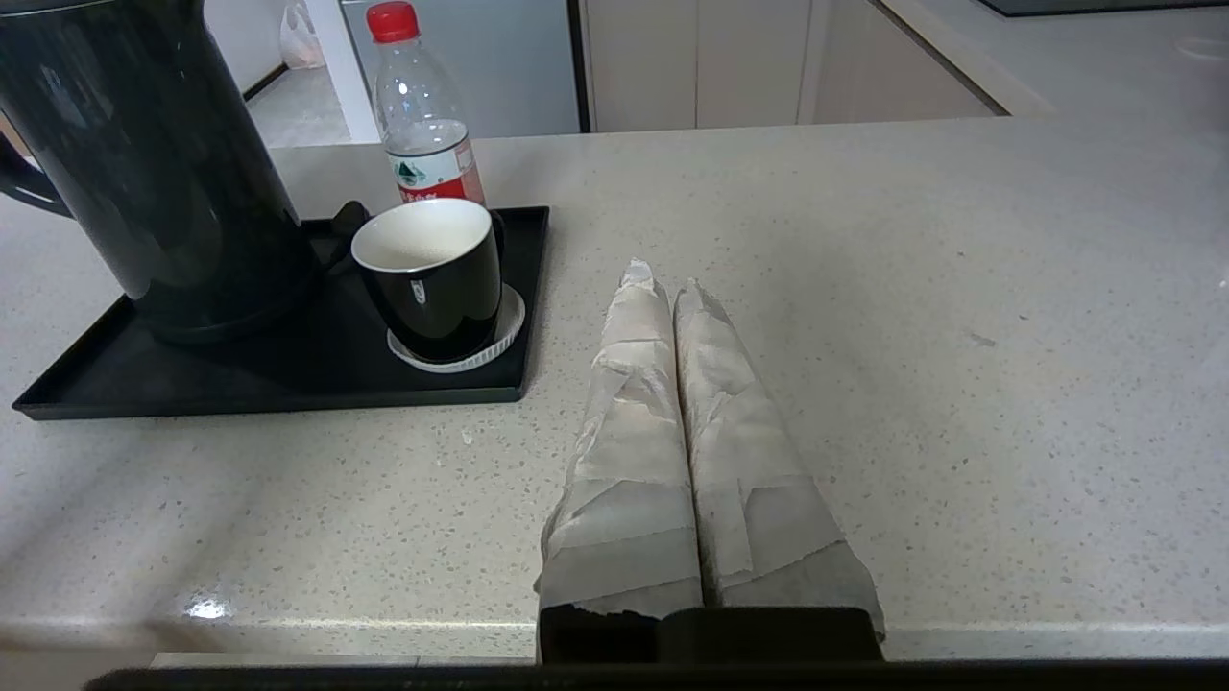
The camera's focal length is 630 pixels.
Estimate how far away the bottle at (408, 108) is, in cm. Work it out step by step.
True span ~ 6.0 cm
Edges: (377, 116), (459, 97)
Span in pixels = sqrt((459 - 377)**2 + (116 - 97)**2) = 84 px
Distance from the camera = focal length * true span / span in pixels = 630 * 6.0 / 84 = 45.0 cm
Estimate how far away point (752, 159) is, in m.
0.640
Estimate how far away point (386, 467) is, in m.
0.386
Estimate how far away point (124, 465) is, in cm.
39.6
